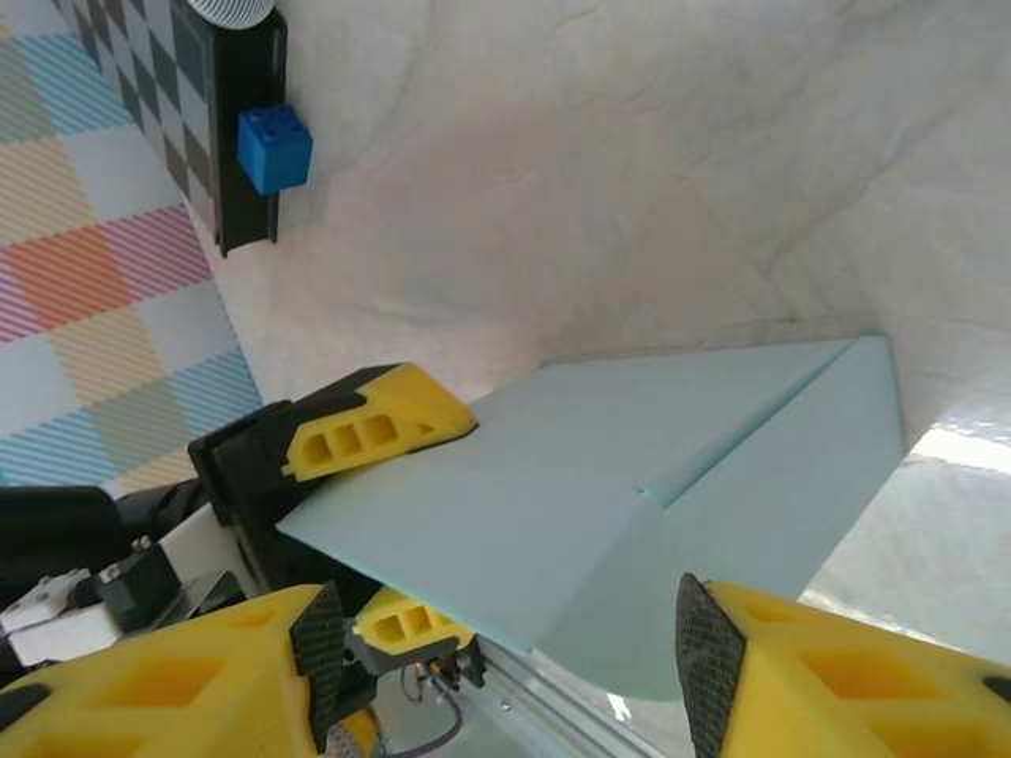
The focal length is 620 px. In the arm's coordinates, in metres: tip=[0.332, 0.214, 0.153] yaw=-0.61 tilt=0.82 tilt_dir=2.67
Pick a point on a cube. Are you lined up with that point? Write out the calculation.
Cube: pixel (272, 150)
Spot straight below the gripper: (659, 493)
Error right in the picture ~ -0.328 m
Error up in the picture ~ 0.004 m
Picture right, in the arm's axes = (cos(yaw), sin(yaw)) = (cos(-0.61), sin(-0.61)) = (0.820, -0.573)
Picture up, in the arm's axes = (-sin(yaw), cos(yaw)) = (0.573, 0.820)
Move = error right * picture right + error up * picture up = -0.328 * (0.820, -0.573) + 0.004 * (0.573, 0.820) = (-0.267, 0.191) m
Goal = tip + move = (0.332, 0.214) + (-0.267, 0.191) = (0.065, 0.405) m
Length of the move = sqrt((-0.267)**2 + 0.191**2) = 0.328 m
Lined up (within 0.02 m)? 0.328 >= 0.02, so no
